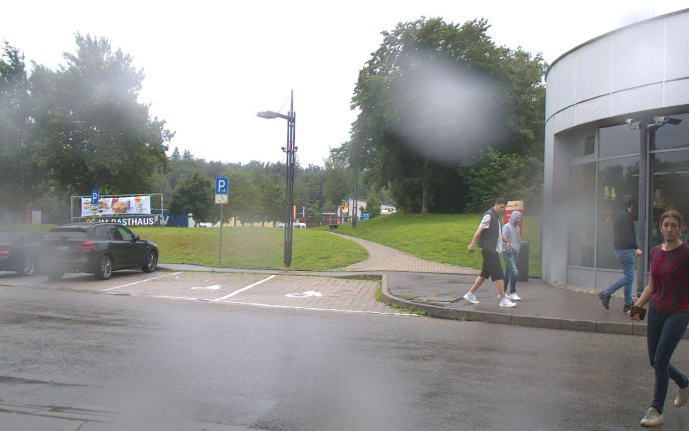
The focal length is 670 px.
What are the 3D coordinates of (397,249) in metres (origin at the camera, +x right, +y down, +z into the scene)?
(2.27, 1.42, 29.04)

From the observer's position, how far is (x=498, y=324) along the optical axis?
35.0ft

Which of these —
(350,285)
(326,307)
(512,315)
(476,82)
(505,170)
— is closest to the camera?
(512,315)

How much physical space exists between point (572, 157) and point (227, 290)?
9.22 meters

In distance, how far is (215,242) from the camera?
29.6 metres

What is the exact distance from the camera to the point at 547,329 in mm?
10135

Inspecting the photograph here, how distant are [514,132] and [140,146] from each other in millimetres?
28618

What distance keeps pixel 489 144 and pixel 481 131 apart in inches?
48.3

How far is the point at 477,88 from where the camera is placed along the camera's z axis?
136 feet

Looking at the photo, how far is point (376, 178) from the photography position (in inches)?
2192

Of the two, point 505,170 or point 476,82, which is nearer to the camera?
point 505,170

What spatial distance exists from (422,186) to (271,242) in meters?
20.8

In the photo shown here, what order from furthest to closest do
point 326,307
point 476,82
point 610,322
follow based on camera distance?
point 476,82 → point 326,307 → point 610,322

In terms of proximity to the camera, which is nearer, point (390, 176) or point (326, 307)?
point (326, 307)

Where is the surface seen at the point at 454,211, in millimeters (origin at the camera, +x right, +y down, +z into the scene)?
(8107, -250, 49479)

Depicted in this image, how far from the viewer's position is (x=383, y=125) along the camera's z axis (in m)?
42.8

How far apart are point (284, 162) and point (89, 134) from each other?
3491 cm

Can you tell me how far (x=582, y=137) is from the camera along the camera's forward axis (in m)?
16.4

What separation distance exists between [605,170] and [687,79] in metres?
5.47

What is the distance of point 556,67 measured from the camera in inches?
673

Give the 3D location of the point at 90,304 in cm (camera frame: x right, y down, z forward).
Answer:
(-510, 170, 1346)

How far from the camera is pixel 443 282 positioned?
1653 centimetres

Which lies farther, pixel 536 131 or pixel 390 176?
pixel 390 176
